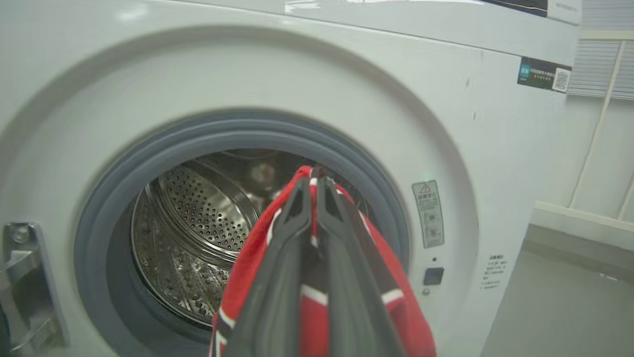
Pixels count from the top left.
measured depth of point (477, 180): 25.3 centimetres
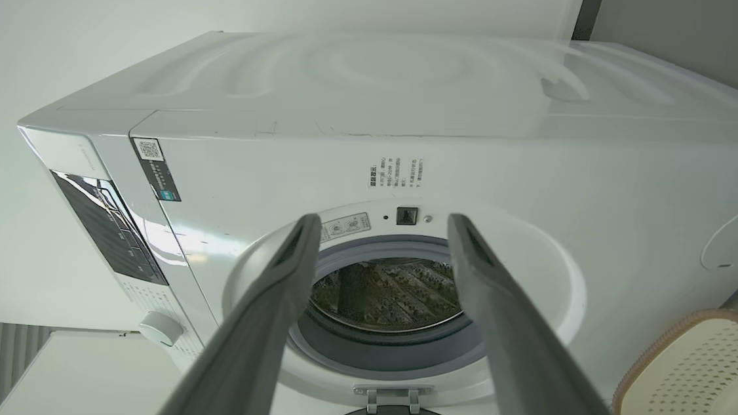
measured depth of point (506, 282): 7.8 centimetres
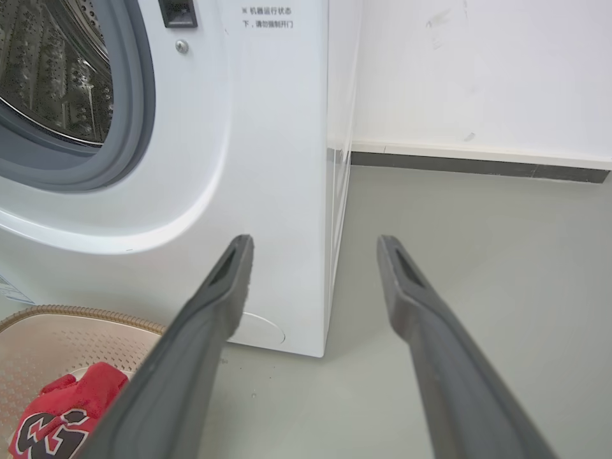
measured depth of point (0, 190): 37.4 centimetres
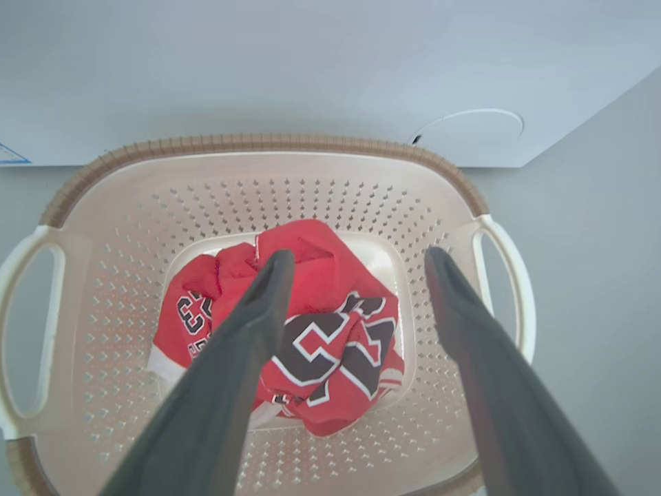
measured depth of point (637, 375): 37.8 centimetres
